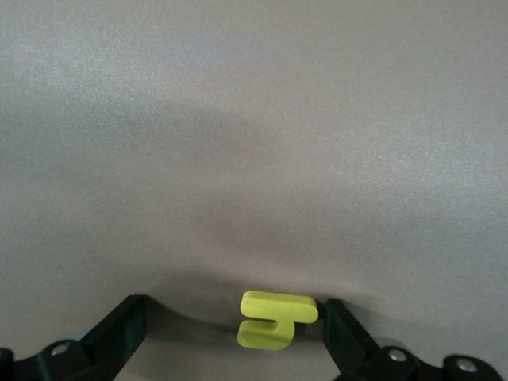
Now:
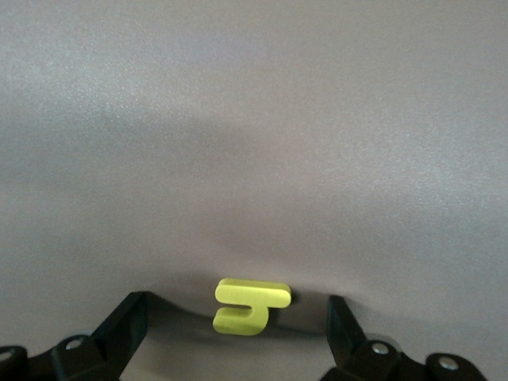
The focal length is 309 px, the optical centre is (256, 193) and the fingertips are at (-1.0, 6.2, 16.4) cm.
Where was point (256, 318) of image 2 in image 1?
[282, 333]
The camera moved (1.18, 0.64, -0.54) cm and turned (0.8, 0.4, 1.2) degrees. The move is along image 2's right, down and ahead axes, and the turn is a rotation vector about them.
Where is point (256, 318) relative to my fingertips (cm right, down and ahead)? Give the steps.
Same point in image 1: (282, 333)
Lens distortion: small
Without the rotation = (282, 333) rotated by (-0.8, -0.4, -1.2) degrees = (283, 338)
Disparity in x = 283 − 256 = 27 px
Pixels from centre = 283 − 256 = 27 px
Depth = (focal length × move right − pixels from centre × move ahead) / disparity = (309 × 1.18 − 27 × (-0.54)) / 27 = (364.62 − (-14.58)) / 27 = 379.2 / 27 = 14.0 cm
Right of the camera = (x − centre x) × depth / focal length = (256 − 256) × 14.0 / 309 = 0.0 cm
Down from the camera = (y − centre y) × depth / focal length = (318 − 193) × 14.0 / 309 = 5.7 cm
From the fingertips = (right, down, depth) − fingertips = (0.0, 5.7, 14.0) − (-1.0, 6.2, 16.4) = (1.0, -0.5, -2.4) cm
Between the fingers? yes
